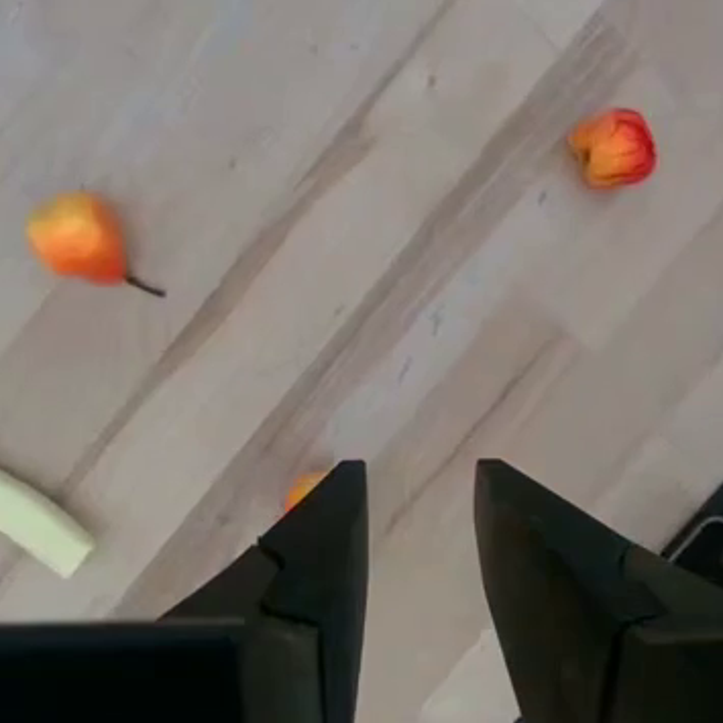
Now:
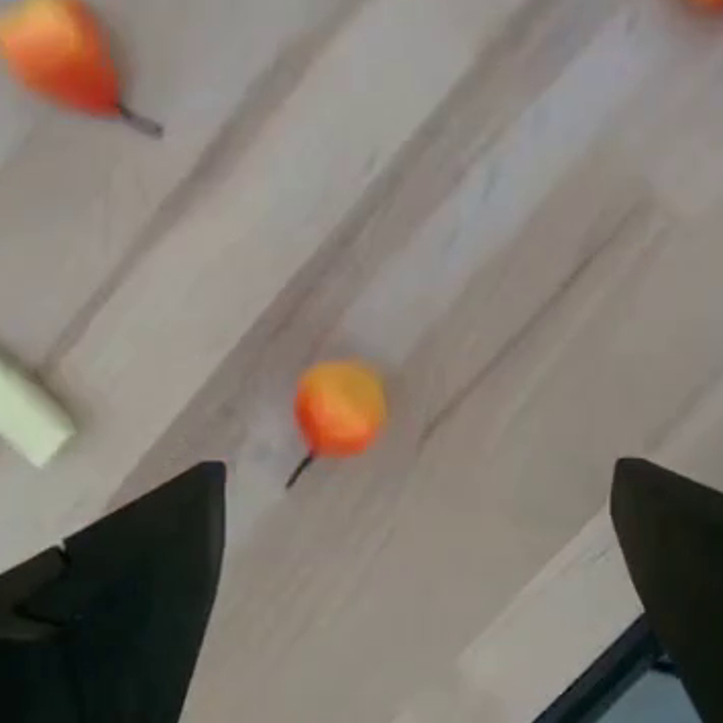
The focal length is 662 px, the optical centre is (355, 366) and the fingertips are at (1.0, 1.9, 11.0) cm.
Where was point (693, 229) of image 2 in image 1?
[596, 352]
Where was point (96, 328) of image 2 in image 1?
[111, 453]
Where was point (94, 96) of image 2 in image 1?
[109, 272]
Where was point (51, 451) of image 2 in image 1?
[77, 563]
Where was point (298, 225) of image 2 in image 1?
[279, 363]
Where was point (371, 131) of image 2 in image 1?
[337, 288]
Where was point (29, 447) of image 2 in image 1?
[54, 560]
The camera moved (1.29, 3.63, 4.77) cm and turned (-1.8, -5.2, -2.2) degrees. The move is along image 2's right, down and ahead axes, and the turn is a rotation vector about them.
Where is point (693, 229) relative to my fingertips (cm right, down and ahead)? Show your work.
Match in image 1: (596, 352)
Lens distortion: small
Without the rotation = (596, 352) rotated by (1.8, 5.2, 2.2) degrees = (668, 341)
Shift in y = 341 - 229 = 112 px
Pixels from centre = 341 - 366 = -25 px
Depth = (focal length * move down - pixels from centre * move ahead) / shift = (662 * 3.63 - (-25) * 4.77) / 112 = (2403.06 - (-119.25)) / 112 = 2522.31 / 112 = 22.5 cm
Right of the camera = (x - centre x) * depth / focal length = (693 - 355) * 22.5 / 662 = 11.5 cm
Down from the camera = (y - centre y) * depth / focal length = (229 - 366) * 22.5 / 662 = -4.7 cm
From the fingertips = (right, down, depth) - fingertips = (11.5, -4.7, 22.5) - (1.0, 1.9, 11.0) = (10.5, -6.6, 11.5) cm
Would closing now pinch that exact spot? no
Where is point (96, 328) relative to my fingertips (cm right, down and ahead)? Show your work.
Match in image 1: (111, 453)
Lens distortion: small
Without the rotation = (111, 453) rotated by (1.8, 5.2, 2.2) degrees = (175, 422)
Shift in y = 422 - 328 = 94 px
Pixels from centre = 422 - 366 = 56 px
Depth = (focal length * move down - pixels from centre * move ahead) / shift = (662 * 3.63 - 56 * 4.77) / 94 = (2403.06 - 267.12) / 94 = 2135.94 / 94 = 22.7 cm
Right of the camera = (x - centre x) * depth / focal length = (96 - 355) * 22.7 / 662 = -8.9 cm
Down from the camera = (y - centre y) * depth / focal length = (328 - 366) * 22.7 / 662 = -1.3 cm
From the fingertips = (right, down, depth) - fingertips = (-8.9, -1.3, 22.7) - (1.0, 1.9, 11.0) = (-9.9, -3.2, 11.7) cm
Would closing now pinch that exact spot? no
